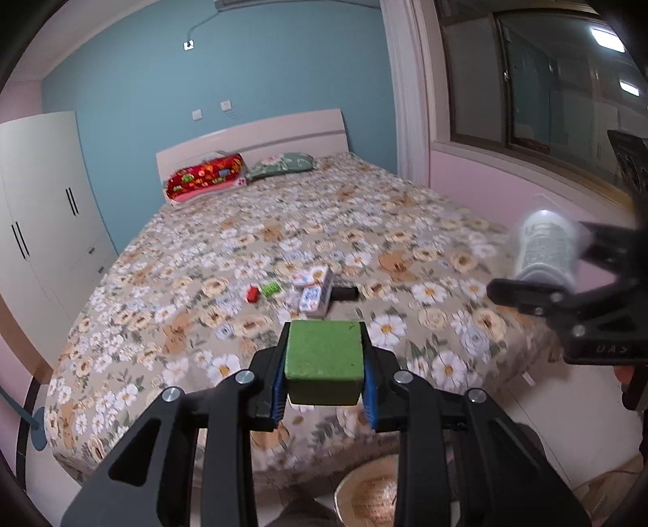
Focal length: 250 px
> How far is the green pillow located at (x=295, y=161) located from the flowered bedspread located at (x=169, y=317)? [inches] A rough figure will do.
62 inches
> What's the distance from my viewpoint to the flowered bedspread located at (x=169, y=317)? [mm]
595 millimeters
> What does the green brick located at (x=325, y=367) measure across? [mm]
29 millimeters
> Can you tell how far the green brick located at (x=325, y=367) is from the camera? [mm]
86 millimeters
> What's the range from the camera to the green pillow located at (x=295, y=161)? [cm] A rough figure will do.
180 centimeters
